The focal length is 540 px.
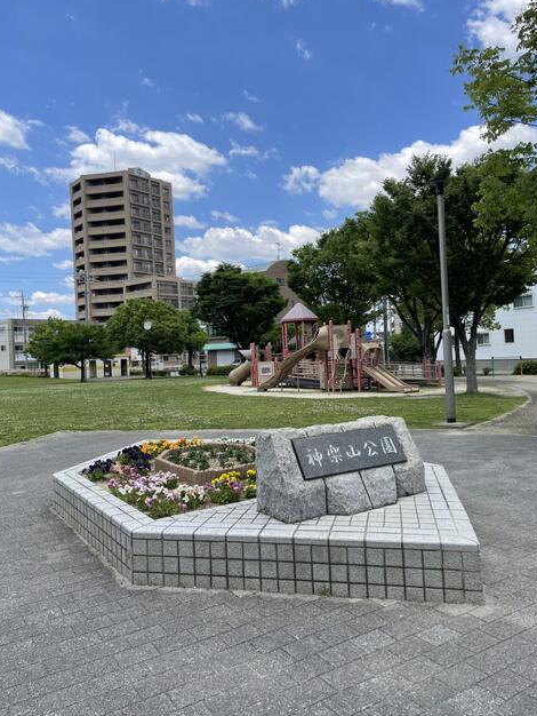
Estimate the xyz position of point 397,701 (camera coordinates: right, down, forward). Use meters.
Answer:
(0.60, 1.61, 2.52)

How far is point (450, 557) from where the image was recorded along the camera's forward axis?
348 cm

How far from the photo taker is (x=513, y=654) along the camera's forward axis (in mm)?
2878

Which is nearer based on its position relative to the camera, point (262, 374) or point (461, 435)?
point (461, 435)

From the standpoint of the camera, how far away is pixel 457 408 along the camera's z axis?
1582 cm

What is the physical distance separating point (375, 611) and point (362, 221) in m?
29.2

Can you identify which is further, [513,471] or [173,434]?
[173,434]

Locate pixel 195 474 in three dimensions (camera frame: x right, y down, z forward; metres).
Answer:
(-0.77, 1.24, 5.75)

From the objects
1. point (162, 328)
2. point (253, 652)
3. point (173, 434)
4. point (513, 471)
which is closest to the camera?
point (253, 652)

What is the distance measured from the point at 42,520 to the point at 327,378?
865 inches

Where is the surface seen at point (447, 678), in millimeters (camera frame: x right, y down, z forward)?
(889, 1595, 2685)

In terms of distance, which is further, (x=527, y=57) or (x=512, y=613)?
(x=527, y=57)

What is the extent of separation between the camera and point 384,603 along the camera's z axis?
3.52m

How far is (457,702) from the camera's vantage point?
2499 millimetres

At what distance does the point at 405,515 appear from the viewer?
13.9 ft

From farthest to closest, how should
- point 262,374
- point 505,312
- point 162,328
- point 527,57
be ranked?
point 162,328 → point 505,312 → point 262,374 → point 527,57

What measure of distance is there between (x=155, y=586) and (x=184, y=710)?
1.48 meters

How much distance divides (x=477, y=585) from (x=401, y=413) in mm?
12148

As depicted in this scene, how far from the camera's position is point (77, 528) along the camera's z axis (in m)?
5.31

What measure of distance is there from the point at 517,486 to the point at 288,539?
3.98m

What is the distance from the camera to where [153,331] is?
4993 cm

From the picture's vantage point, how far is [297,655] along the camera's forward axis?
116 inches

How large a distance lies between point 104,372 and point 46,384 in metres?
21.9
